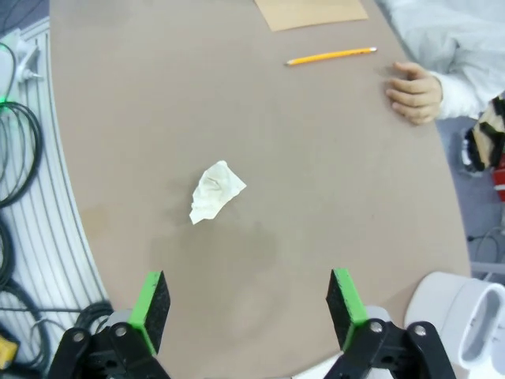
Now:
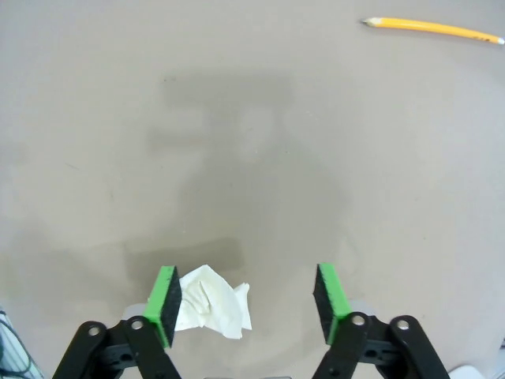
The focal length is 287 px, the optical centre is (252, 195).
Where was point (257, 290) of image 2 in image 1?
[260, 199]
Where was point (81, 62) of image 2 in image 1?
[157, 97]
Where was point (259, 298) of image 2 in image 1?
[262, 205]
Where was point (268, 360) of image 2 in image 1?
[276, 252]
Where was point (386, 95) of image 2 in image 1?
[303, 95]
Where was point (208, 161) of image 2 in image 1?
[226, 135]
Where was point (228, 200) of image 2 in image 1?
[237, 152]
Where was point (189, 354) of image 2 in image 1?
[227, 253]
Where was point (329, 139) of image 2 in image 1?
[279, 119]
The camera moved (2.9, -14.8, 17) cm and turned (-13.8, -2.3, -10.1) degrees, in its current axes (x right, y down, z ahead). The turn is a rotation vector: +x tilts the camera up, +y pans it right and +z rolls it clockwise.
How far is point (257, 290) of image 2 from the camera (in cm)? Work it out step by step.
Match in image 1: (260, 199)
Lens distortion: small
Corrected for the turn = (260, 199) rotated by (13.8, 2.3, 10.1) degrees = (277, 131)
Parallax in y = 131 - 290 = -159 px
Pixels from centre = 131 - 195 = -64 px
Depth = (focal length * move down - pixels from centre * move ahead) / parallax = (287 * (-14.8) - (-64) * 17) / (-159) = (-4247.6 - (-1088)) / (-159) = -3159.6 / (-159) = 19.9 cm
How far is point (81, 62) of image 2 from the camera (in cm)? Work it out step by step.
Match in image 1: (157, 97)
Lens distortion: too large to triangulate
Depth ≈ 14.8 cm
